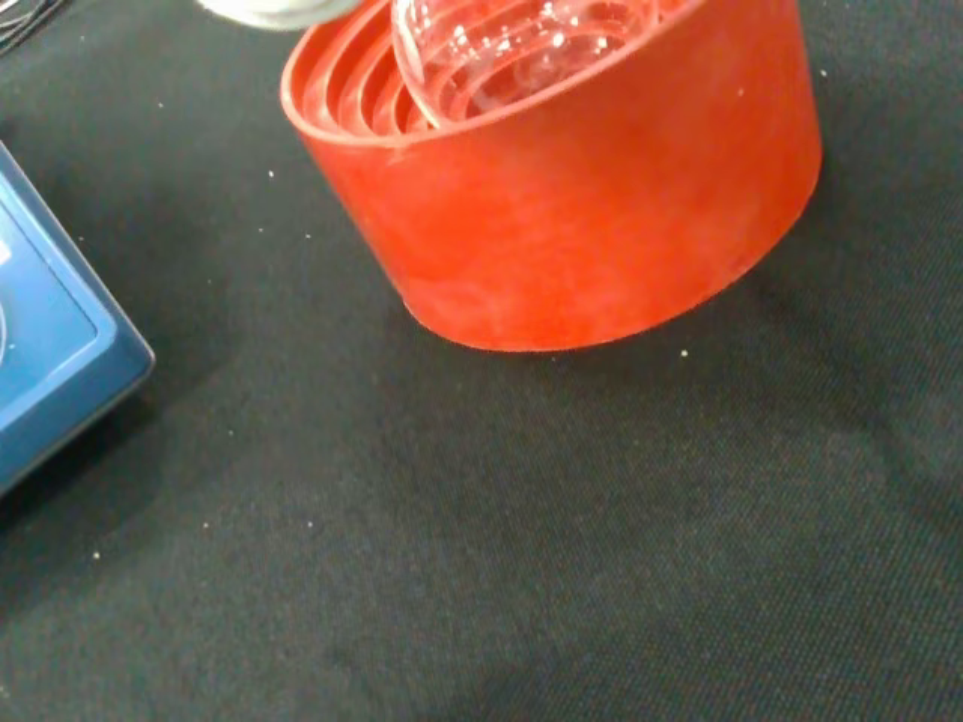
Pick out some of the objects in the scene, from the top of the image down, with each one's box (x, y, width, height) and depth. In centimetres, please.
- red plastic flask stand: [281, 0, 541, 350], 14.6 cm
- blue device: [0, 143, 153, 353], 18.6 cm

